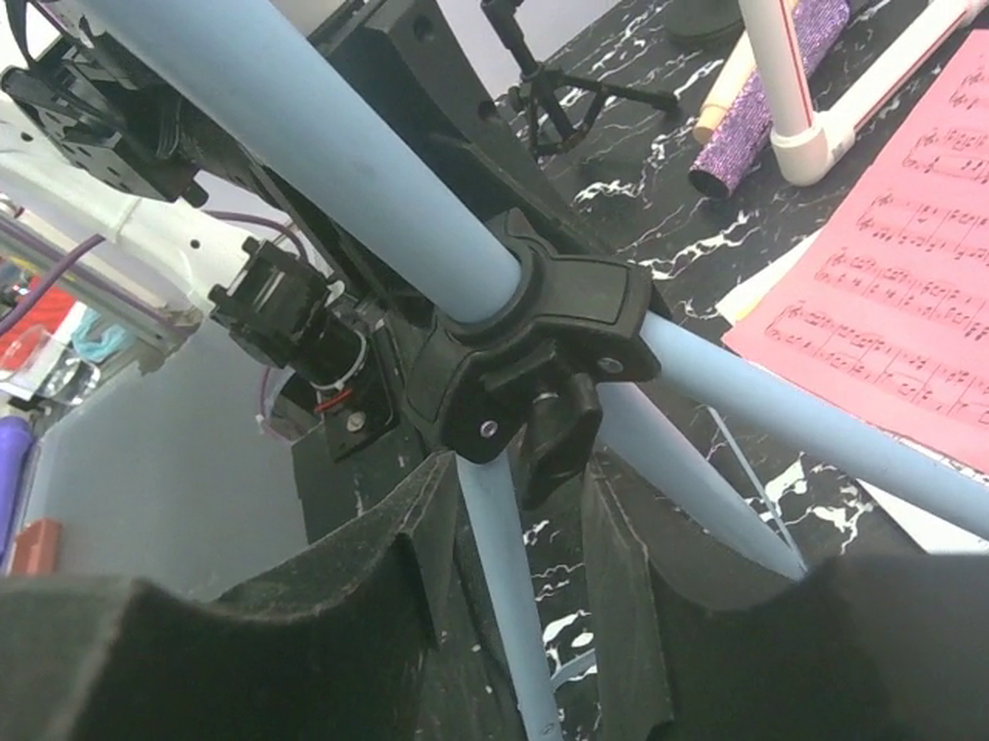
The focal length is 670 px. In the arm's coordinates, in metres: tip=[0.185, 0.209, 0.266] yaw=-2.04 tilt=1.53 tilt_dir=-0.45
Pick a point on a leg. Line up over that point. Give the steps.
Leg: pixel (486, 479)
Going straight down, the gripper lands at: (518, 463)
Gap right in the picture ≈ -0.012 m
Gap up in the picture ≈ 0.002 m
Picture right, in the arm's axes = (cos(yaw), sin(yaw)) = (cos(-2.04), sin(-2.04)) = (-0.452, -0.892)
Picture up, in the arm's axes = (-sin(yaw), cos(yaw)) = (0.892, -0.452)
Move = gap right * picture right + gap up * picture up = -0.012 * (-0.452, -0.892) + 0.002 * (0.892, -0.452) = (0.007, 0.010) m
New position = tip + move = (0.185, 0.209) + (0.007, 0.010) = (0.192, 0.219) m
Distance to move = sqrt(0.007^2 + 0.010^2) = 0.012 m
Already lined up (within 0.02 m)? 0.012 < 0.02, so yes
